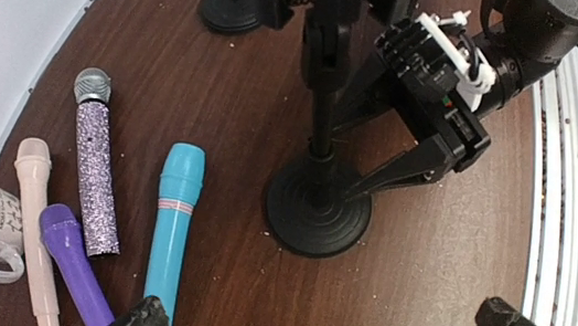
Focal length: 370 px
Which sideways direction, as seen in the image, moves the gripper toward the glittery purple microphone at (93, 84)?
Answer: Left.
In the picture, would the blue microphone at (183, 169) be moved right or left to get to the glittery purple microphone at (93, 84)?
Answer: Left.
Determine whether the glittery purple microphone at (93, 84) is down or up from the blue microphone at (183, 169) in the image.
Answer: Up.
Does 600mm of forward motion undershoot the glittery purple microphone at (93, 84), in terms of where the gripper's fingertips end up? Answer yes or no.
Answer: No.
